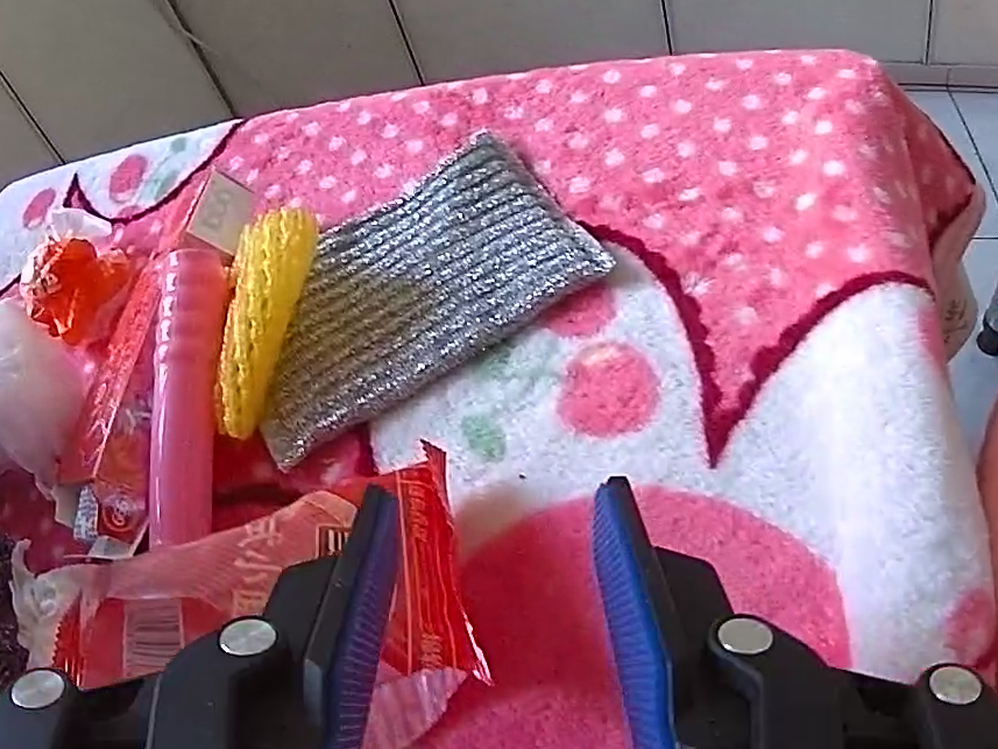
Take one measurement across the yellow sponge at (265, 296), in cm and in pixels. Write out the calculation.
Physical size ≈ 7.7 cm
Edge pixels: (234, 438), (286, 206)
Size in the image = sqrt((286 - 234)^2 + (438 - 206)^2) = 238 px
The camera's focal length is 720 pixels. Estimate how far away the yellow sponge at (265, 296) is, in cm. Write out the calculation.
Depth = focal length * physical size / size in the image = 720 * 7.7 / 238 = 23.3 cm
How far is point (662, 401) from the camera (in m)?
0.202
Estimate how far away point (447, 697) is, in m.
0.163
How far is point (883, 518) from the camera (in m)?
0.152
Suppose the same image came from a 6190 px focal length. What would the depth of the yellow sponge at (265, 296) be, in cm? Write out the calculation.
Depth = focal length * physical size / size in the image = 6190 * 7.7 / 238 = 200.3 cm
